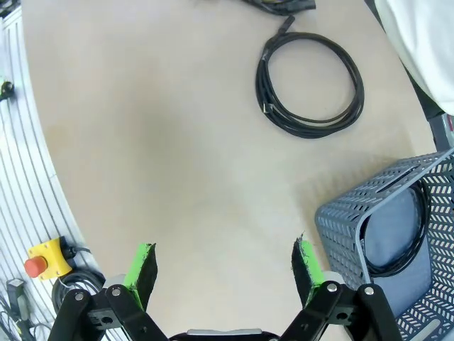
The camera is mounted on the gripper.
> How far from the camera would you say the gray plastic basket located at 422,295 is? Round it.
36 centimetres
